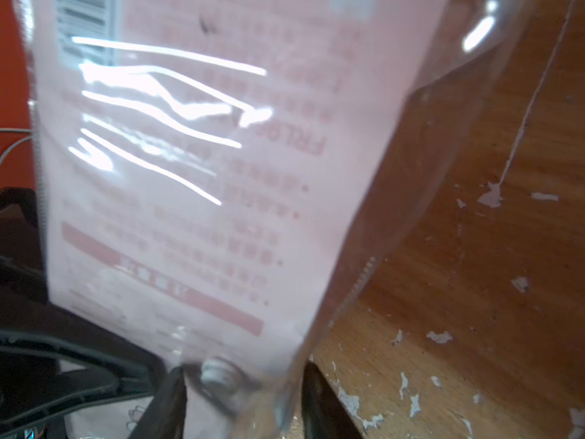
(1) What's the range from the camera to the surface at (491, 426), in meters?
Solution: 0.16 meters
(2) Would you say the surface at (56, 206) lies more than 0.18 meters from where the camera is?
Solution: no
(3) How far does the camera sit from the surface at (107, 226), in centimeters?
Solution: 7 centimeters
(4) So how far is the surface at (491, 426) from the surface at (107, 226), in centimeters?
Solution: 18 centimeters
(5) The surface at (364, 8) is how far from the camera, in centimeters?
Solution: 5 centimeters
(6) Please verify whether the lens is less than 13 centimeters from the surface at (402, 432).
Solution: no
